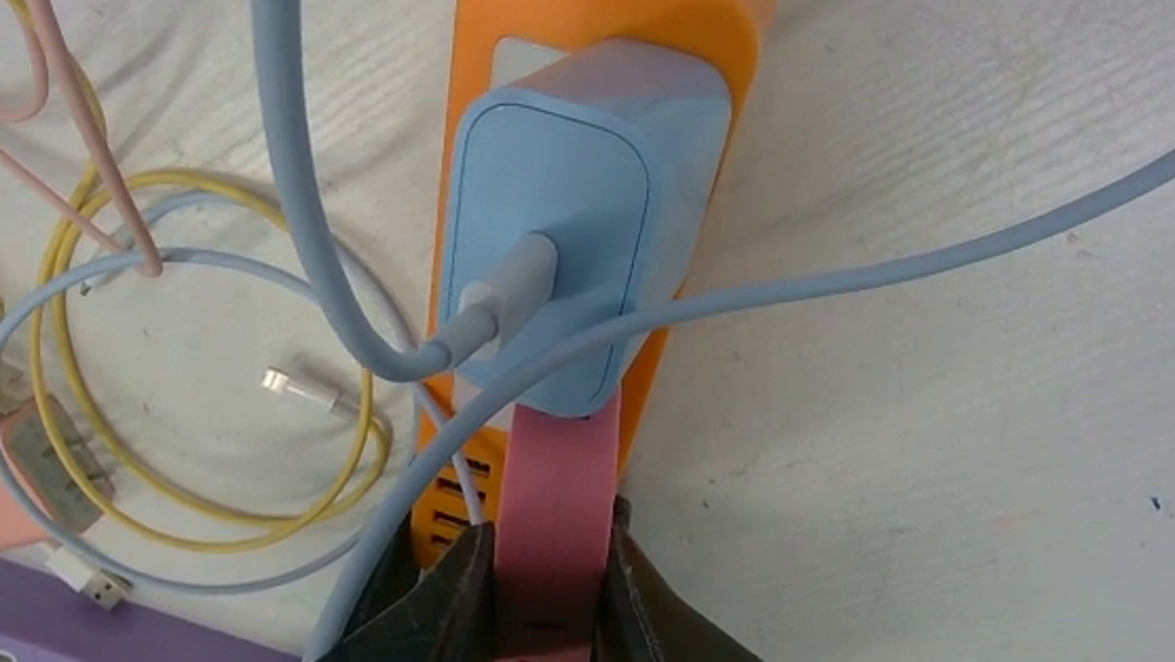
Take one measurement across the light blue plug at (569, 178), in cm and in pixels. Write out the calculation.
Actual span ~ 3.4 cm
Opposite edges: (523, 78), (630, 310)
Apparent span = sqrt((630 - 523)**2 + (310 - 78)**2) = 255 px
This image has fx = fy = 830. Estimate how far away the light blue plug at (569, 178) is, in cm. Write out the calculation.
Distance from the camera = focal length * actual span / apparent span = 830 * 3.4 / 255 = 11.1 cm
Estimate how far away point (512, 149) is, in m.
0.111
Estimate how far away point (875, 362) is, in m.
0.205
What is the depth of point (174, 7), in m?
0.193
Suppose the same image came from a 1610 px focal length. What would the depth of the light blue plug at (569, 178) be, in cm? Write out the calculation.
Distance from the camera = focal length * actual span / apparent span = 1610 * 3.4 / 255 = 21.5 cm
